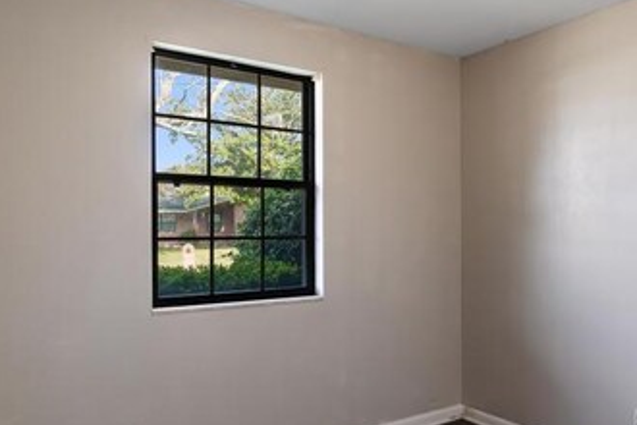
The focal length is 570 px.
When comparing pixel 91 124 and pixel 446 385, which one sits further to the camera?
pixel 446 385

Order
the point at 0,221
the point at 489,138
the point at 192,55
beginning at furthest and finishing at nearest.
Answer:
1. the point at 489,138
2. the point at 192,55
3. the point at 0,221

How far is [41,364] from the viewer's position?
8.41 feet

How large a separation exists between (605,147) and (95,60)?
2517mm

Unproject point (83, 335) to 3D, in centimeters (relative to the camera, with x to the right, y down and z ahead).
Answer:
(-101, 55, 264)

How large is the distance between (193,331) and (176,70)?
1295 mm

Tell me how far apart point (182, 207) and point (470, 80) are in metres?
2.05

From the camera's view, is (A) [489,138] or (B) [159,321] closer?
(B) [159,321]

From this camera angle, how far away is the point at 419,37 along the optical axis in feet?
11.3

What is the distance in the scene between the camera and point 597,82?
9.58 feet

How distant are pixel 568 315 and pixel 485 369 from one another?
2.55 ft

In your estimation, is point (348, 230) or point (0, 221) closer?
point (0, 221)

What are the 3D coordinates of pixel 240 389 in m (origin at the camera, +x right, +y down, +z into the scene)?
(-0.39, 0.92, 2.99)

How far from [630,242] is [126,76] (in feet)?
8.43

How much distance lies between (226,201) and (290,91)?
0.74 meters

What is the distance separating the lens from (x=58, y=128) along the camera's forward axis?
2634mm

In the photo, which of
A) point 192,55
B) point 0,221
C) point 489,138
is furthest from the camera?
point 489,138

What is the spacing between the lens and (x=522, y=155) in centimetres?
335

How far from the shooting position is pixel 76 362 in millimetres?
2624

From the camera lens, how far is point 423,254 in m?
3.64

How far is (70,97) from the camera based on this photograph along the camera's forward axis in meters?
2.66

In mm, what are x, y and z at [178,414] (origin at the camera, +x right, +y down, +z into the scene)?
(-662, 981, 2825)

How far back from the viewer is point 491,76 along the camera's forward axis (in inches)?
141
